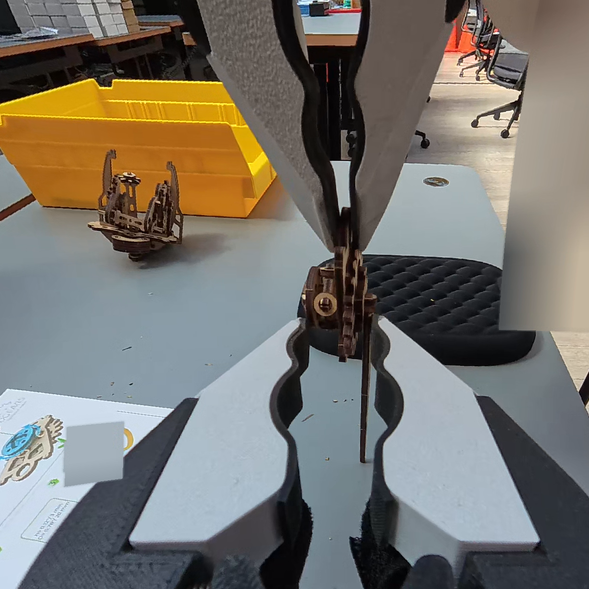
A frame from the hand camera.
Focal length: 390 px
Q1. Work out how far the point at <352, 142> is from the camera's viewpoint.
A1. about 3121 millimetres

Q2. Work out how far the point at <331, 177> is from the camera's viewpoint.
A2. about 128 millimetres

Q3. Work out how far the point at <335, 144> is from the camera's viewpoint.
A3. about 2347 millimetres

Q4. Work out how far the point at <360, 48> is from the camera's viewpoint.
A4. about 105 millimetres

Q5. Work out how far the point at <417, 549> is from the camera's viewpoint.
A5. about 60 millimetres

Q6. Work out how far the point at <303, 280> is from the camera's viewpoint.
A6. about 369 millimetres

